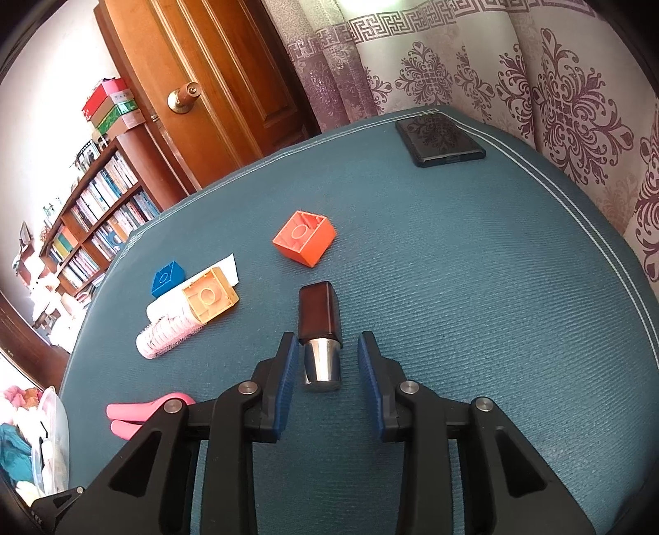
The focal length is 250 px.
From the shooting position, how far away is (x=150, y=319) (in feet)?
0.63

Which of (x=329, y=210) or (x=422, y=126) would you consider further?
(x=422, y=126)

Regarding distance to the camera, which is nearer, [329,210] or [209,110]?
[329,210]

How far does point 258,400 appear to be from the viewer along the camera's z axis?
75 mm

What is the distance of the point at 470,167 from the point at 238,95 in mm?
664

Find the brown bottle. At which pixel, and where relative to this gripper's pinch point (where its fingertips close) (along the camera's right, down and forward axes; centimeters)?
(320, 329), offset (-0.3, -0.9, -0.6)

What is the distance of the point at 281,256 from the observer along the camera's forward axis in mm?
206

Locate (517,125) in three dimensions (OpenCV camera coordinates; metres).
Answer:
(0.209, -0.162, 0.179)

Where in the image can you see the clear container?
(51, 415)

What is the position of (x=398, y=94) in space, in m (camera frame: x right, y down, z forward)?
(0.129, -0.316, 0.347)

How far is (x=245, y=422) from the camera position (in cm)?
6.5

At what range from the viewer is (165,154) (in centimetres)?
100.5

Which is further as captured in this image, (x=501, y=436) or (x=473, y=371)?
(x=473, y=371)

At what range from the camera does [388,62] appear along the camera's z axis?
0.30 meters

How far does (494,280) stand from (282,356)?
120 millimetres

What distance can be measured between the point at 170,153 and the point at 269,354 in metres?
1.33

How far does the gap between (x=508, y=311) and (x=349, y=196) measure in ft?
0.56

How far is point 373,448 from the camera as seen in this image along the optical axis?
92mm

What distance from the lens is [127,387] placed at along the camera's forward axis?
173 millimetres
